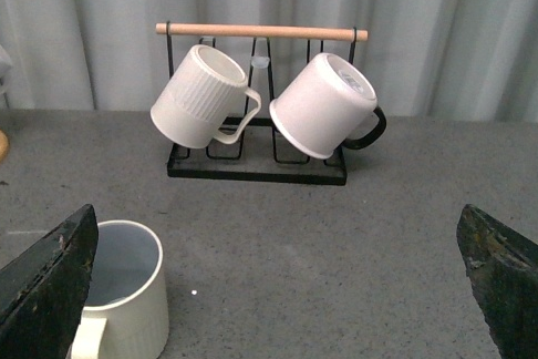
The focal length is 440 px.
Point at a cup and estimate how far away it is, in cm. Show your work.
Location: (207, 84)
Edge pixels: (181, 144), (235, 63)
Size in pixels = √((235 - 181)² + (144 - 63)²) = 97 px
Real size ≈ 11.7 cm
Distance = focal length × real size / size in pixels = 440 × 11.7 / 97 = 53.1 cm
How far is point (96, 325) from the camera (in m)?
0.296
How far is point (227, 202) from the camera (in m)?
0.523
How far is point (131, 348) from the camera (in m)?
0.331
